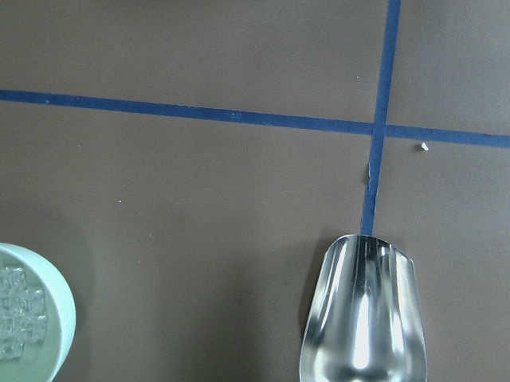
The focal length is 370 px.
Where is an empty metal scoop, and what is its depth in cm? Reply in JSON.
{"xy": [363, 319], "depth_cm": 30.0}
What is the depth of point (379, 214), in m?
0.312
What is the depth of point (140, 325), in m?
0.328
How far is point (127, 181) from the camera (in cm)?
32.4
